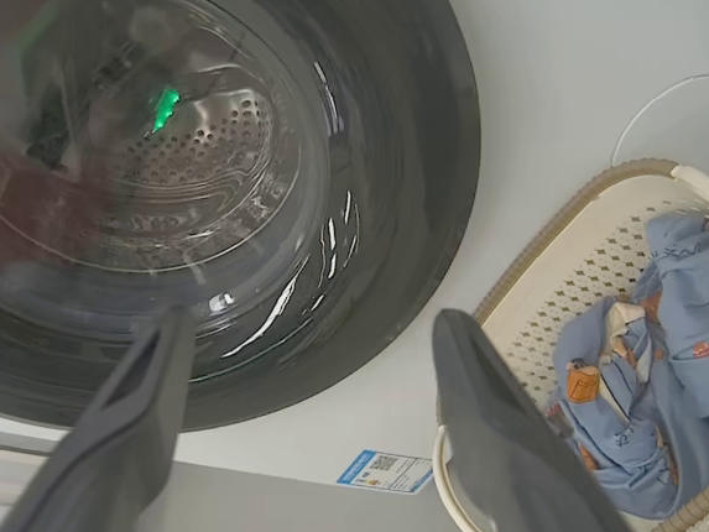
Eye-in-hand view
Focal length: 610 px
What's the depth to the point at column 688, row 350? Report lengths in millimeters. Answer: I'd estimate 425 millimeters.
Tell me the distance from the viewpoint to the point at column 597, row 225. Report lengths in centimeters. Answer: Depth: 50.9 centimeters.
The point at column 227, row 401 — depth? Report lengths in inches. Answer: Somewhere near 21.1 inches.
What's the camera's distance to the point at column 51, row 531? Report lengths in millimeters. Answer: Roughly 64 millimeters from the viewpoint.
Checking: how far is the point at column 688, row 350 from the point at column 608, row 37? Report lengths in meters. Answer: Roughly 0.219 meters.
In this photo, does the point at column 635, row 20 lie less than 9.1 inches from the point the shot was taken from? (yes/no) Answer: No.
